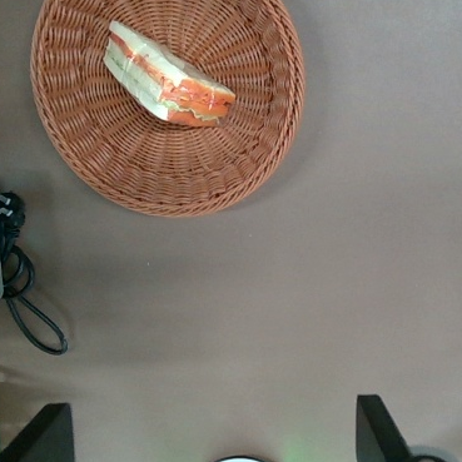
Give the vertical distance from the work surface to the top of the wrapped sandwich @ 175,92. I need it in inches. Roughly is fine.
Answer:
5
